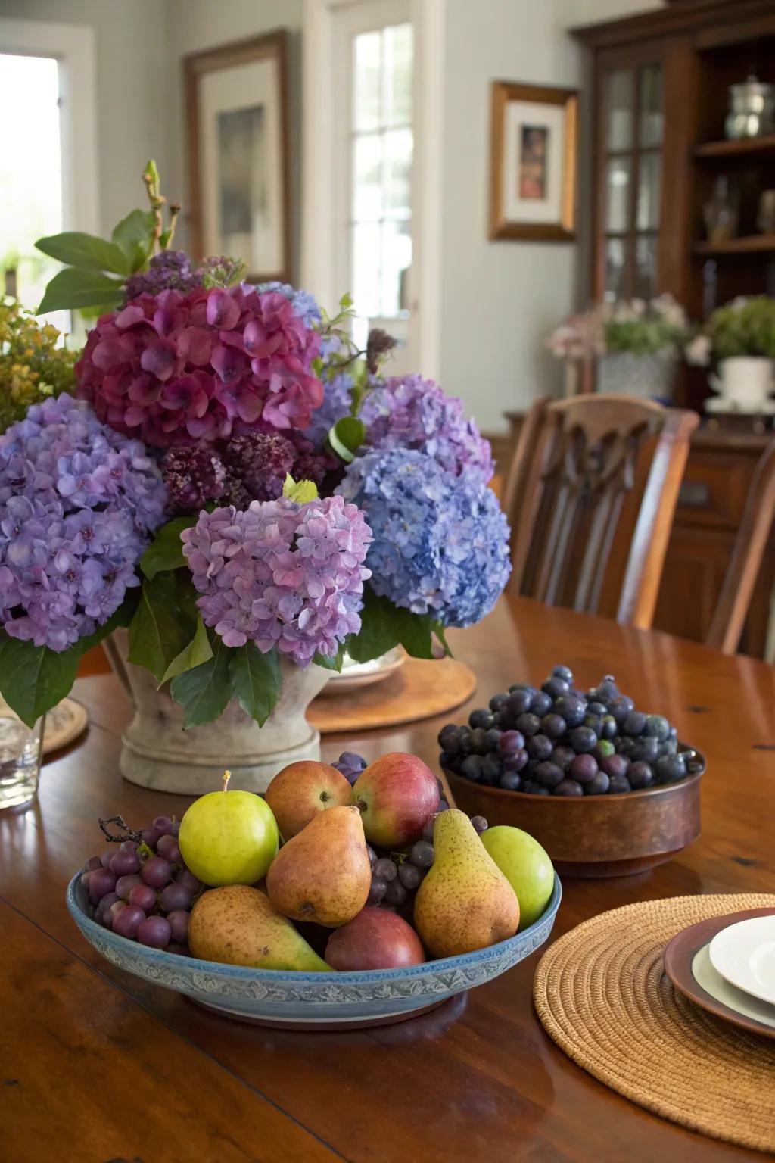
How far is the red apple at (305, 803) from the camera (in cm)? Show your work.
Endpoints: (278, 828), (350, 784)
Actual size ≈ 5.2 cm
Apparent size = sqrt((350 - 278)^2 + (828 - 784)^2) = 84 px
Focal length ≈ 1290 px
Depth = focal length * actual size / apparent size = 1290 * 5.2 / 84 = 79.9 cm
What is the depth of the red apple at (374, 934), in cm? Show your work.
Endpoints: (324, 953), (422, 945)
Actual size ≈ 5.3 cm
Apparent size = sqrt((422 - 324)^2 + (953 - 945)^2) = 98 px
Depth = focal length * actual size / apparent size = 1290 * 5.3 / 98 = 69.8 cm
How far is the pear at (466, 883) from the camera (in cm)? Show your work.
Endpoints: (453, 808), (453, 956)
Actual size ≈ 8.2 cm
Apparent size = 956 - 808 = 148 px
Depth = focal length * actual size / apparent size = 1290 * 8.2 / 148 = 71.5 cm
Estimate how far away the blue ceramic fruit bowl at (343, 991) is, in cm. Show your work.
Endpoints: (66, 907), (555, 917)
Actual size ≈ 26.0 cm
Apparent size = sqrt((555 - 66)^2 + (917 - 907)^2) = 489 px
Depth = focal length * actual size / apparent size = 1290 * 26.0 / 489 = 68.6 cm
